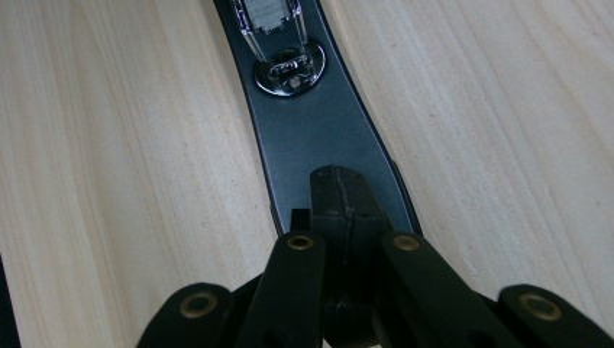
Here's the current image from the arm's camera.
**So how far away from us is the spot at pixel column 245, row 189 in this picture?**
13.4 centimeters

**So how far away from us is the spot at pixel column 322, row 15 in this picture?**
12.4 centimeters

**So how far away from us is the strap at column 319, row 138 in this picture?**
11.6 centimeters

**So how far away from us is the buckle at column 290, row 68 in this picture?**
11.9 centimeters

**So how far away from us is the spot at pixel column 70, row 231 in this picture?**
14.2 centimeters

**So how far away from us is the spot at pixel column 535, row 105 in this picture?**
12.3 centimeters

